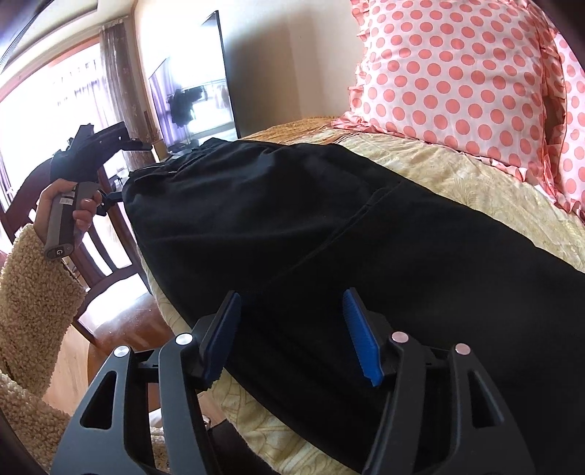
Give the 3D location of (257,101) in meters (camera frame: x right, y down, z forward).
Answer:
(-0.148, -0.582, 0.834)

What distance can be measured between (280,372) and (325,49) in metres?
0.756

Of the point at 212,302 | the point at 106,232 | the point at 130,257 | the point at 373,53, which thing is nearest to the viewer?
the point at 212,302

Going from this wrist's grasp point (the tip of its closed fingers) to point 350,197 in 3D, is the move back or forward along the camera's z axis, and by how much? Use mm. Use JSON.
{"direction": "forward", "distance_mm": 59}

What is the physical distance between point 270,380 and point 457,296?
0.116 m

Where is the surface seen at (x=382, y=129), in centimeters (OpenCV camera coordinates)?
(19.2, -22.9, 41.3)

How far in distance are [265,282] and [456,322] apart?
117mm

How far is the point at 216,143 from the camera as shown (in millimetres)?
402

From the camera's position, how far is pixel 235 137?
80.3cm

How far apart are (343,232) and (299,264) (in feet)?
0.126

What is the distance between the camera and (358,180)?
0.205 metres

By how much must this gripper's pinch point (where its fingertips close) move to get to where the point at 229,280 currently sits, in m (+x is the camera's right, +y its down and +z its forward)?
(-0.042, -0.009, 0.011)

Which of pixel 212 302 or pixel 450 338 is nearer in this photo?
pixel 450 338

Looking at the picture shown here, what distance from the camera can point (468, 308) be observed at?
0.099 metres

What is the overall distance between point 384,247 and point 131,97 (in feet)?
10.604

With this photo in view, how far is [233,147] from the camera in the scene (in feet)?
1.044

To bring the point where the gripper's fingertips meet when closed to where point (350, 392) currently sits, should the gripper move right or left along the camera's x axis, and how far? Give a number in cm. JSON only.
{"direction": "right", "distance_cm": 2.5}

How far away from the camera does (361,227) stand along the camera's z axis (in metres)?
0.154

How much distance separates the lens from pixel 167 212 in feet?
0.687

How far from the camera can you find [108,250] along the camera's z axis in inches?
19.49

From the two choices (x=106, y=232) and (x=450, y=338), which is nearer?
(x=450, y=338)

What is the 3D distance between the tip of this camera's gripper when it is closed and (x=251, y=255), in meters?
0.042

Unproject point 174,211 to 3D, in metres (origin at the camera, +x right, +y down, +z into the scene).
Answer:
(-0.120, -0.027, 0.209)

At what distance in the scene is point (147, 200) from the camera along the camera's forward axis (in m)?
0.238

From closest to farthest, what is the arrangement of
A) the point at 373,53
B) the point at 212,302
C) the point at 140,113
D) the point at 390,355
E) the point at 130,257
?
the point at 390,355, the point at 212,302, the point at 373,53, the point at 130,257, the point at 140,113

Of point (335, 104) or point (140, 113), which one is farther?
point (140, 113)

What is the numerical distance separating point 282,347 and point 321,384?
2.8cm
